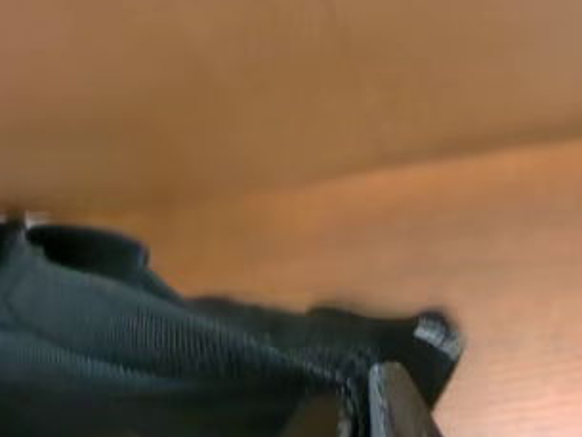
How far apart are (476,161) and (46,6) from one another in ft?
1.71

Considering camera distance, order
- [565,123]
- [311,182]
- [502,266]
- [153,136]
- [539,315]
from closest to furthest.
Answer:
[539,315] < [502,266] < [565,123] < [153,136] < [311,182]

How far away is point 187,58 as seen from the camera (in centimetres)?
68.1

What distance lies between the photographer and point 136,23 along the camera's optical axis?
2.126 ft

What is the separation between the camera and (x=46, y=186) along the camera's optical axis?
901 mm

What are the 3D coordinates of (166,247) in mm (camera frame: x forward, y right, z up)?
(869, -165, -37)

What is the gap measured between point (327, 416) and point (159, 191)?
2.771ft

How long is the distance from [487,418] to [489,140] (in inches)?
13.78

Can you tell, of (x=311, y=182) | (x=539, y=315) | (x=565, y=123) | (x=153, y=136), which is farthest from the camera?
(x=311, y=182)

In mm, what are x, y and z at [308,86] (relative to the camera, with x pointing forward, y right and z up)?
(710, 21, 153)

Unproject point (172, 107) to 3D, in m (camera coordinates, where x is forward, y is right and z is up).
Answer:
(0.749, -0.139, 0.133)

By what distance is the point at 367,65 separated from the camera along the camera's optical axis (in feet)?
2.22

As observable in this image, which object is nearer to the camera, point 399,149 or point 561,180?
point 561,180

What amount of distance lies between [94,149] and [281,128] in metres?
0.25

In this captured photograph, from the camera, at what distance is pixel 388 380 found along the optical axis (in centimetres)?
8.5

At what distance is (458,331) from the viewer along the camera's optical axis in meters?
0.64

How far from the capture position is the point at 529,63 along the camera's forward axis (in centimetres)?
65.8

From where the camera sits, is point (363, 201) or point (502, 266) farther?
point (363, 201)

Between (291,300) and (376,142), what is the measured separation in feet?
0.74

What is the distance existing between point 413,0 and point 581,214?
30.7 cm

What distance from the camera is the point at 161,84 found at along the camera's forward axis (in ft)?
2.36

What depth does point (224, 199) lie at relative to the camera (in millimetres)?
889
